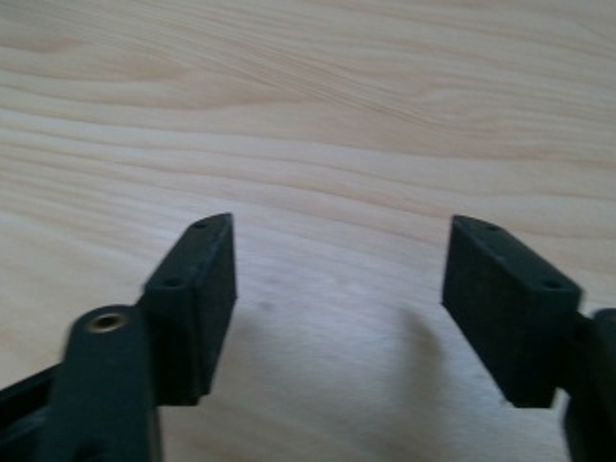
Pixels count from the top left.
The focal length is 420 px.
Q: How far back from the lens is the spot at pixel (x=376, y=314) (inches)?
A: 4.9 inches
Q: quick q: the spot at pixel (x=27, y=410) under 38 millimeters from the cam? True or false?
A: false
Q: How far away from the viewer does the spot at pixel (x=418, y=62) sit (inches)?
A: 7.3 inches
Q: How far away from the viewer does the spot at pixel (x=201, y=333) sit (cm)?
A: 7.1 centimeters
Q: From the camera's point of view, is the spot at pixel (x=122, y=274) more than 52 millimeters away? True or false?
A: true
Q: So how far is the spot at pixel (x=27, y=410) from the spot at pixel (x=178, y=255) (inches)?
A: 1.3 inches
